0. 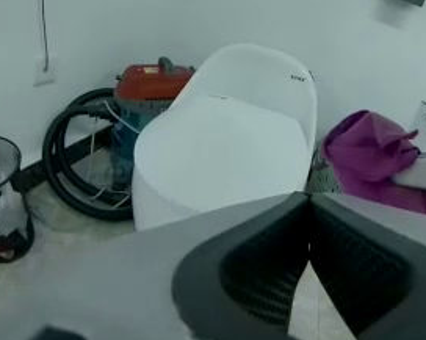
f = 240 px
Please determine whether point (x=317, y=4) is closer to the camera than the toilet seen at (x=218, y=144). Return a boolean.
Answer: False
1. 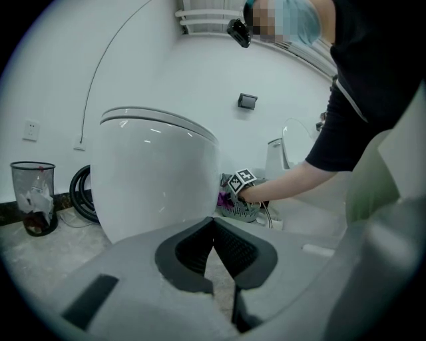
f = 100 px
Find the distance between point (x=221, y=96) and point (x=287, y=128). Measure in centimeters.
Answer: 70.0
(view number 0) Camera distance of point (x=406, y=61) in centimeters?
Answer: 70.1
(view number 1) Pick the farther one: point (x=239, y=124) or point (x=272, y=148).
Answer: point (x=239, y=124)
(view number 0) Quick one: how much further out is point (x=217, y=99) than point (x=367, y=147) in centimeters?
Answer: 49.8
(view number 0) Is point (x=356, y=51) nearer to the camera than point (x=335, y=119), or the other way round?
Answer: point (x=356, y=51)
